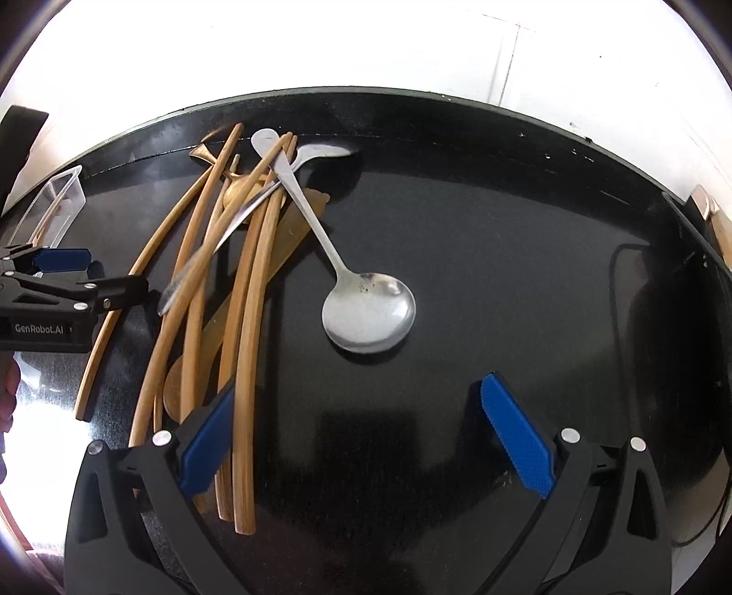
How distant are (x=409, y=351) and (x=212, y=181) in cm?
16.6

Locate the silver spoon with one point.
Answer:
(368, 311)

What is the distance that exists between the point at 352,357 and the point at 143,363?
0.124 meters

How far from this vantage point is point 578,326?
13.2 cm

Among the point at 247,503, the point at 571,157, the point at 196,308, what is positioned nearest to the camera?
the point at 247,503

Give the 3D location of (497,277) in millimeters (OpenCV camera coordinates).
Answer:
(74, -12, 147)

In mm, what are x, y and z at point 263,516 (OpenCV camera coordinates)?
(-47, 100, 94)

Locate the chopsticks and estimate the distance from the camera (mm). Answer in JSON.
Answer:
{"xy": [252, 298], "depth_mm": 120}

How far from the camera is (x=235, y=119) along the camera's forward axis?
0.639 ft

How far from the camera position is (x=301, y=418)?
0.117 m

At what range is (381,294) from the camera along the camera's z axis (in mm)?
132

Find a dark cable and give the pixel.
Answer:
(612, 291)

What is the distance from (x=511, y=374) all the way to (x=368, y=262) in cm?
9.5

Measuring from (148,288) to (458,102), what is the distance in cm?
25.9

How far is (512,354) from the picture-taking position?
0.418 ft

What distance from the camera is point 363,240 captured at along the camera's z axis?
0.158 m

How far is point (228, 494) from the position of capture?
8.7 cm

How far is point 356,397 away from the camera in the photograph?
12.1 centimetres

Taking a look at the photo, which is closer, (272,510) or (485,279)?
(272,510)

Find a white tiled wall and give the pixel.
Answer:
[412, 46]
